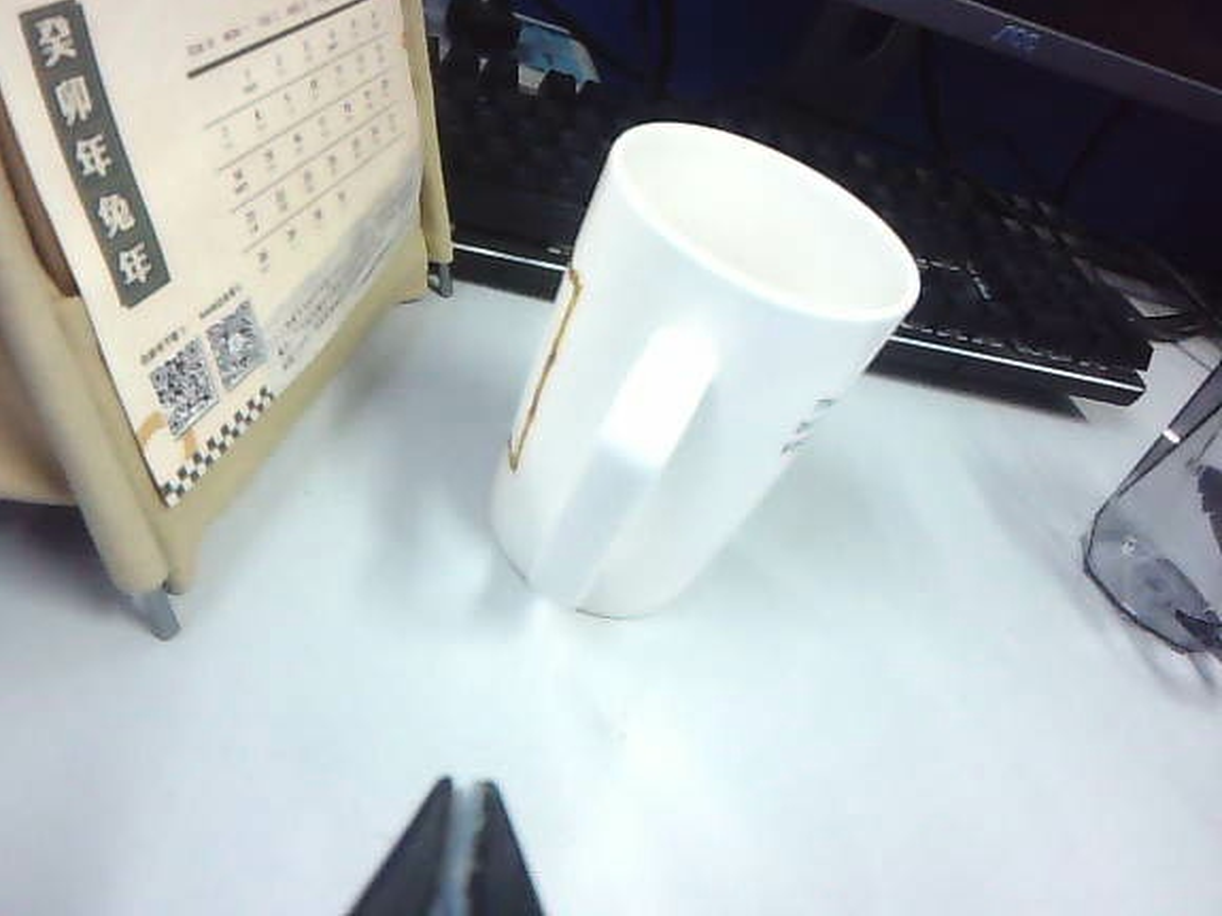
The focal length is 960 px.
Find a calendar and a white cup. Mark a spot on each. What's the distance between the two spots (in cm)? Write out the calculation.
Calendar: at (217, 124), depth ≈ 23.1 cm
White cup: at (734, 290), depth ≈ 19.6 cm
Difference in the image plane ≈ 12.5 cm
Depth difference = 23.1 − 19.6 = 3.5 cm
Straight-line distance = √(difference in the image plane² + depth difference²) = √(12.5² + 3.5²) = 13.0 cm
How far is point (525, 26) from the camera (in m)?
0.524
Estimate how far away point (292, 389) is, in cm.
27.9
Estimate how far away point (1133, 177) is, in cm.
64.4
